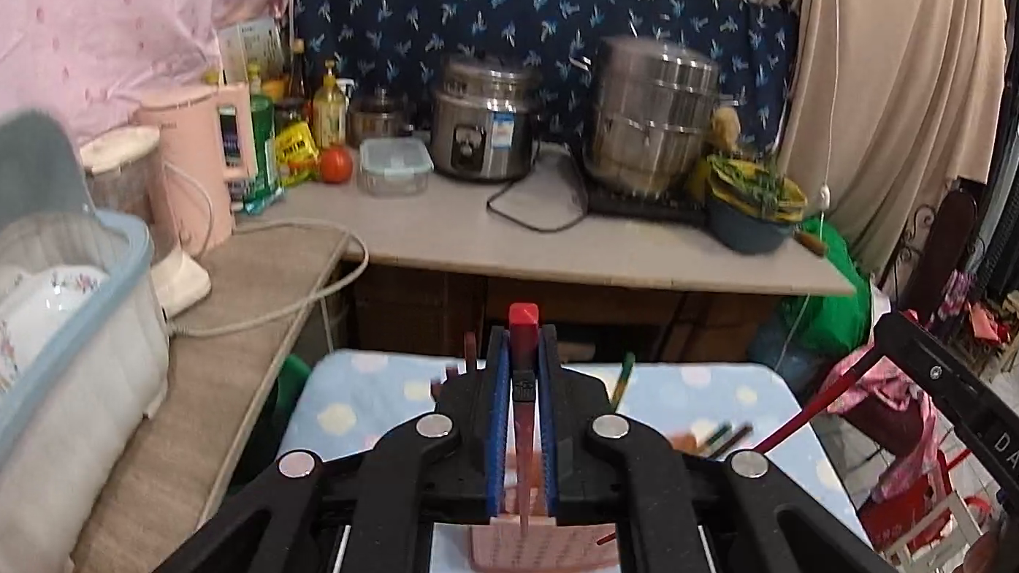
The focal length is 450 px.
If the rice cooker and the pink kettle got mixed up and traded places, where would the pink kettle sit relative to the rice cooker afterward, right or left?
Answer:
right
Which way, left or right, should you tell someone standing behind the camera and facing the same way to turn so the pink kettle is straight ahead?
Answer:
left
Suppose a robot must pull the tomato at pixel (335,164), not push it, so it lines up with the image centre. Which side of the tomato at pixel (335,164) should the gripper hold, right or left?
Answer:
right
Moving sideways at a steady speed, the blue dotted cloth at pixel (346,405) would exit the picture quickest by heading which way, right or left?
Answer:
left
